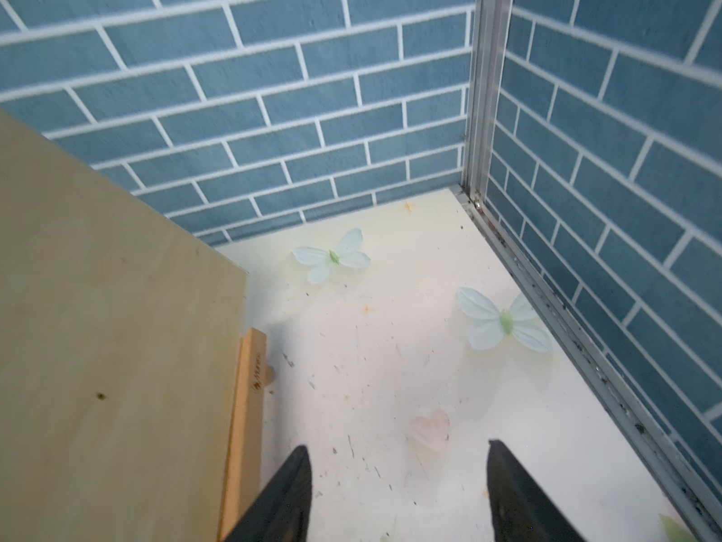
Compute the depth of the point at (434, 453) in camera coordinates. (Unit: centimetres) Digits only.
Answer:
25.8
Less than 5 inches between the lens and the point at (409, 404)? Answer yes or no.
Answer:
No
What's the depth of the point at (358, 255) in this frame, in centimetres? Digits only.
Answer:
43.9
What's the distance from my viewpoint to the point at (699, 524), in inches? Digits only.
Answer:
7.9
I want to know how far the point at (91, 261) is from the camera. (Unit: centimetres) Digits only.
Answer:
22.8
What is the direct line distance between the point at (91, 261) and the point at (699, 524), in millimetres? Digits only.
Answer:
478
